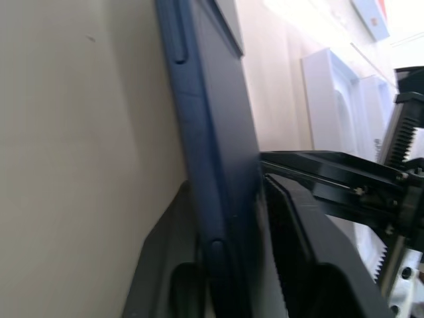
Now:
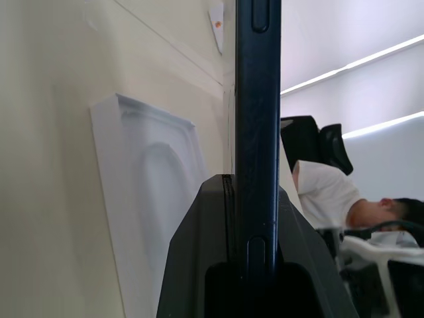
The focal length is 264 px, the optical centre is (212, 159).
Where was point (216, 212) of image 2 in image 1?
on the gripper
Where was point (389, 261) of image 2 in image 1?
out of view
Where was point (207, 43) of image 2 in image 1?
out of view
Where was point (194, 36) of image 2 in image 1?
out of view
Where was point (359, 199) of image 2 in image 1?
out of view
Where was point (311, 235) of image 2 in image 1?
on the gripper
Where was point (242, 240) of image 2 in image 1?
on the gripper
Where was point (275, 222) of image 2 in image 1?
on the gripper
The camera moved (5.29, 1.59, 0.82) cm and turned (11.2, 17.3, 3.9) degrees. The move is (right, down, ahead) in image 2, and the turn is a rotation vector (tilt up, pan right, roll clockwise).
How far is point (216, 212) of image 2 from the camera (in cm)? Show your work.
Match in image 1: it moves with the camera, so can't triangulate
Depth ~ 6.9 cm
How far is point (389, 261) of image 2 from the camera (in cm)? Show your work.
Match in image 1: out of view, so can't triangulate
Depth ~ 17.4 cm
